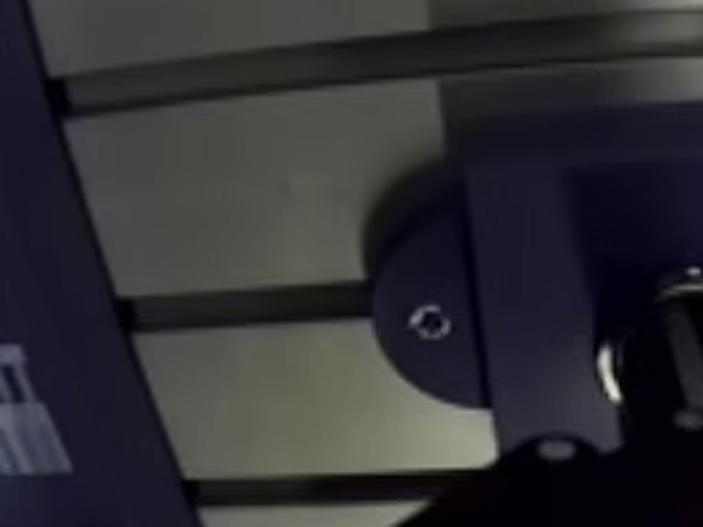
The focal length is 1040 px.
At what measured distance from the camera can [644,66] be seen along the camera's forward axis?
18.0cm

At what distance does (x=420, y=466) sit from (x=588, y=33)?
0.340ft

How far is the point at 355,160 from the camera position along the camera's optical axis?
0.197m

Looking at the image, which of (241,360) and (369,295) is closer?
(369,295)

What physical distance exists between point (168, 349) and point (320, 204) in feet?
0.167

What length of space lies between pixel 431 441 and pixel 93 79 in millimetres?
106

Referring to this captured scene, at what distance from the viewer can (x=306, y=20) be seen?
18.4 centimetres

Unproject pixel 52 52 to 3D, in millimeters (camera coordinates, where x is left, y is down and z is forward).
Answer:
(59, -40, 194)

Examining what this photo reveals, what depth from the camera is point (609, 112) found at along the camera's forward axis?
181mm

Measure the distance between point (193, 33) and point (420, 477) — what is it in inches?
4.47

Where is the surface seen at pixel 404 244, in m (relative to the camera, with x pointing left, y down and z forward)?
(-0.010, -0.004, 0.195)

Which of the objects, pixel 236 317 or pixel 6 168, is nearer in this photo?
pixel 6 168

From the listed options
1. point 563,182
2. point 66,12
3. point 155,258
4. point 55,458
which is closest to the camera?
point 563,182

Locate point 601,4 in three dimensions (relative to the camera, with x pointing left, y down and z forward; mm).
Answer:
(-43, -46, 175)

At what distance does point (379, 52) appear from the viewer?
190 millimetres

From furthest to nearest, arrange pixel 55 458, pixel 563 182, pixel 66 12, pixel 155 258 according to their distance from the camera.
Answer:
1. pixel 55 458
2. pixel 155 258
3. pixel 66 12
4. pixel 563 182

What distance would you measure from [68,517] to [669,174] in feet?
0.542

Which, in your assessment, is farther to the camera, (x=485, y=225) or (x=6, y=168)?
(x=6, y=168)

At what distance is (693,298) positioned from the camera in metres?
0.168

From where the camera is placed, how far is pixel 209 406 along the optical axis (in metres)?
0.230

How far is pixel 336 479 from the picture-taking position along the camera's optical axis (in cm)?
24.1

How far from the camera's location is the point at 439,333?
201 mm

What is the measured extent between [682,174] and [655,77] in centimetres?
2.6
